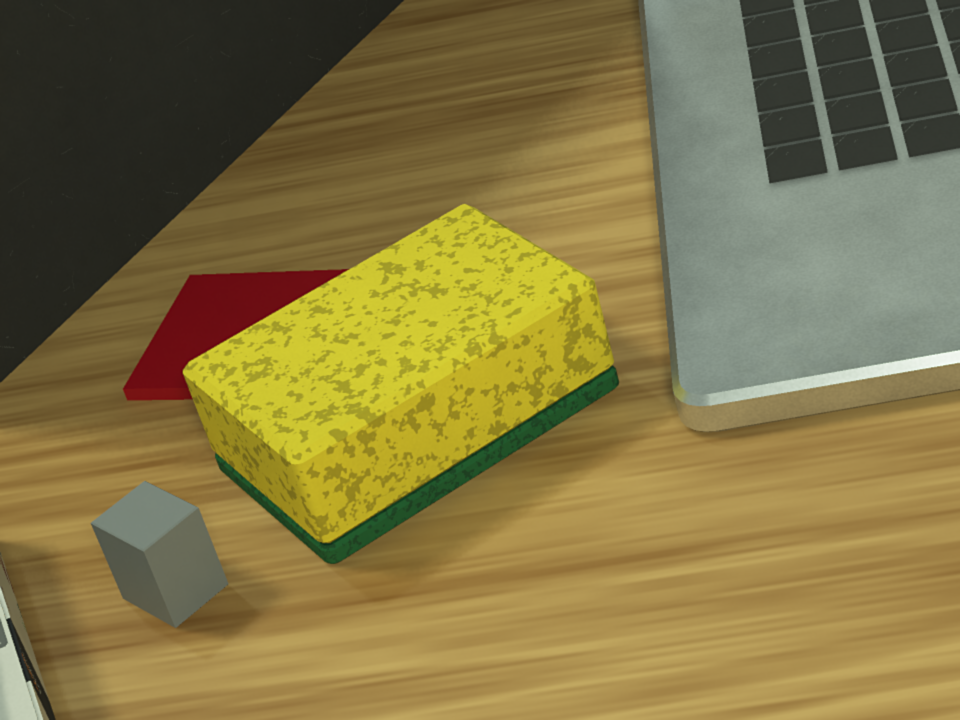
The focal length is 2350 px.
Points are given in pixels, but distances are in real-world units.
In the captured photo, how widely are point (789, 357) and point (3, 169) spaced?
0.231 m

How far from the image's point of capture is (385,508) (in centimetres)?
57.5

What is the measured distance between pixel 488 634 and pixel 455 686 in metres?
0.017

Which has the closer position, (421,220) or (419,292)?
(419,292)

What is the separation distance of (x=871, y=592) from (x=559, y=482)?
90 millimetres

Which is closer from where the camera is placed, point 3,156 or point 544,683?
point 544,683

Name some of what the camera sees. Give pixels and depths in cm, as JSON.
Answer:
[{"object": "block", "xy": [160, 553], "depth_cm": 55.5}]

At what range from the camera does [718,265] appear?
61.4cm

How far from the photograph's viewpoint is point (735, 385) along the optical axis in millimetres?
572

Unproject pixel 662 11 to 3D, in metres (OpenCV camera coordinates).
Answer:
(0.057, -0.108, 0.730)

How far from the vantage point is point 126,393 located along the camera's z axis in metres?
0.647

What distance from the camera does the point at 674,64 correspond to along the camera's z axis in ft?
2.305

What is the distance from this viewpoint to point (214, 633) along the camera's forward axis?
56.1 cm

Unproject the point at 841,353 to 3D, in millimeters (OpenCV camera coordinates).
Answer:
(88, -2, 573)

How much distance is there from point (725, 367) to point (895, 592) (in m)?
0.083

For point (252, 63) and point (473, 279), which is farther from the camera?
point (252, 63)

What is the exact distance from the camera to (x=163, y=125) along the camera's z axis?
27.99 inches

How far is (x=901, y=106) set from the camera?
0.653 m
